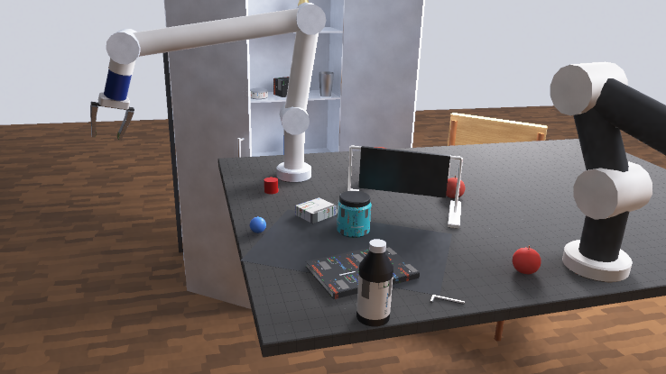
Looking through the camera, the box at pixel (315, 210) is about 4.7 feet away.
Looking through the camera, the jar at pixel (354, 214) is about 4.4 feet away.
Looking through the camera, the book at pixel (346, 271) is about 3.9 feet away.
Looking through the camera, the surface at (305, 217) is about 4.7 feet away.
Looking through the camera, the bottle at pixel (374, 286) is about 3.3 feet away.
